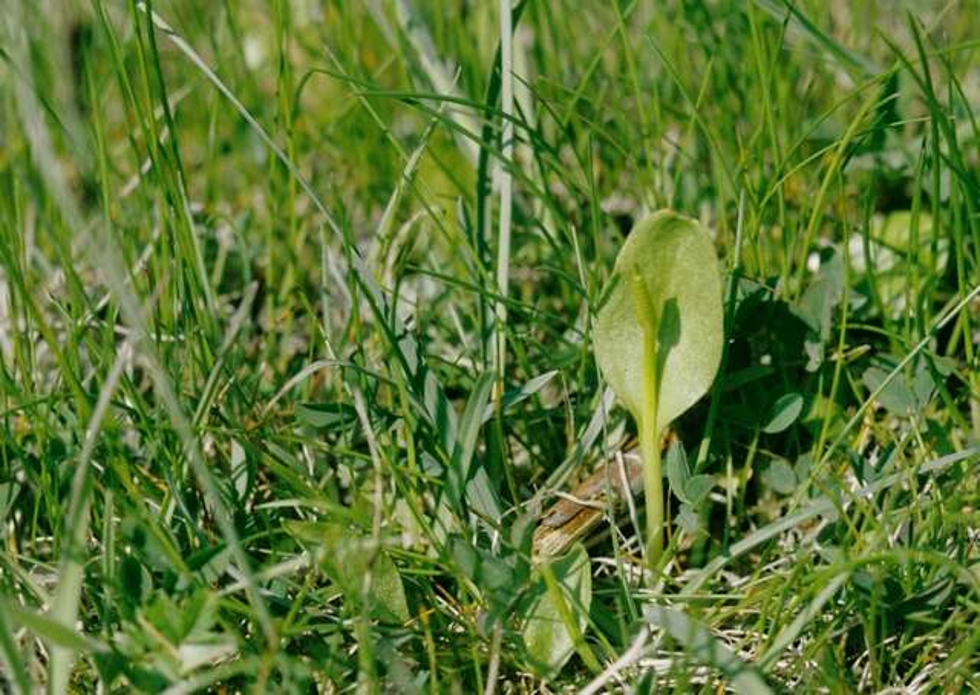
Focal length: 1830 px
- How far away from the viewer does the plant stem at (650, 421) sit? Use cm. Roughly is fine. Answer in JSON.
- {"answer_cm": 51}
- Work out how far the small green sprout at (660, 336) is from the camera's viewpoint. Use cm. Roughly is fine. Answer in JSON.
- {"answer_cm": 51}
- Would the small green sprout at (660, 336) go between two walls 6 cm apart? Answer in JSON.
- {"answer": true}
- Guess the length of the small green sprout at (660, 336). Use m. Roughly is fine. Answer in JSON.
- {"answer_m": 0.10}
